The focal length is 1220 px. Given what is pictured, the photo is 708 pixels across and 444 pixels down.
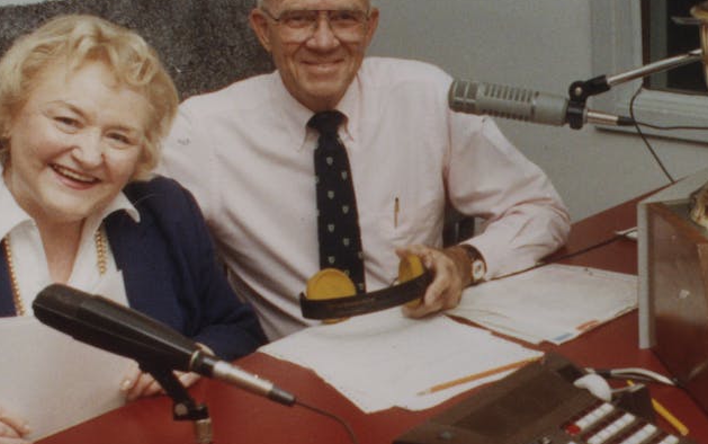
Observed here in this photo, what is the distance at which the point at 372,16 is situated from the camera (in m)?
2.36

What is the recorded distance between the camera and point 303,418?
156 centimetres

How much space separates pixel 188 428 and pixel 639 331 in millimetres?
648

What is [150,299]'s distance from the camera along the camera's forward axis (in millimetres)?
1809

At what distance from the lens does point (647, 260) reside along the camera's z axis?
5.54 ft

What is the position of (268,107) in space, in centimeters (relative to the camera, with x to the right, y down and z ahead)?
(-16, -22, 239)

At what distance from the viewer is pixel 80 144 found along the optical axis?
5.60 ft

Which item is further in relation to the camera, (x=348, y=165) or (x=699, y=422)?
(x=348, y=165)

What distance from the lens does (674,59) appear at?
182 centimetres

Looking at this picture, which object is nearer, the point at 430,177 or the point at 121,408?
the point at 121,408

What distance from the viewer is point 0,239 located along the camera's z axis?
1698 millimetres

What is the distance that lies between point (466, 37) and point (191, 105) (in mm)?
964

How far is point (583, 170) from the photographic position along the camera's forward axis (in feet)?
9.94

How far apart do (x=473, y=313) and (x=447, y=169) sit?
64cm

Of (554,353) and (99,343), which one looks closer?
(99,343)

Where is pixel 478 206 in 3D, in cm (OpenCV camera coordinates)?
(25, -3, 244)

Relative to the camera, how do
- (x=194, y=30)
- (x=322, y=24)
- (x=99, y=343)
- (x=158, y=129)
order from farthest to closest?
1. (x=194, y=30)
2. (x=322, y=24)
3. (x=158, y=129)
4. (x=99, y=343)

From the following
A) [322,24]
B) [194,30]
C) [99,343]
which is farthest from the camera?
[194,30]

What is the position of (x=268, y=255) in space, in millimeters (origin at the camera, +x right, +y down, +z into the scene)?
(-160, 65, 2373)

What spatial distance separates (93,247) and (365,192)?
2.41 ft

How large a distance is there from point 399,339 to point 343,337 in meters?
0.08

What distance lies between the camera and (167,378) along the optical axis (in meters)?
1.25

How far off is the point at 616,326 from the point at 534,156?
1.40m
